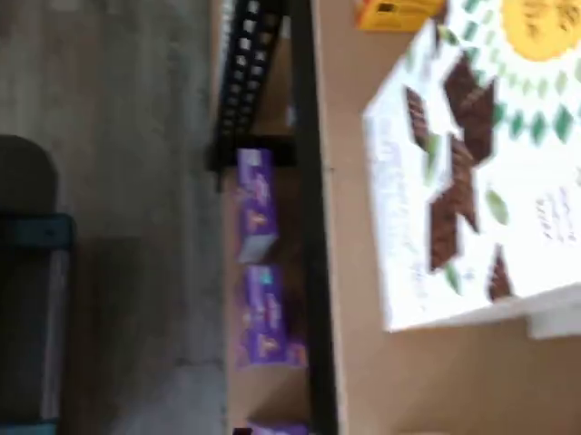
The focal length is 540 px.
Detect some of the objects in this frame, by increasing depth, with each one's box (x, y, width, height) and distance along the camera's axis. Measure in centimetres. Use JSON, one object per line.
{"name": "white cardboard box", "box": [364, 0, 217, 331], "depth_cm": 22.4}
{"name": "dark gray chair", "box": [0, 135, 74, 290], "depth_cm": 64.4}
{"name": "black perforated metal post", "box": [208, 0, 76, 180], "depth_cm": 67.4}
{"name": "purple box", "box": [237, 265, 70, 103], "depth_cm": 74.5}
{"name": "purple box", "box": [238, 149, 40, 114], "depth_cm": 79.4}

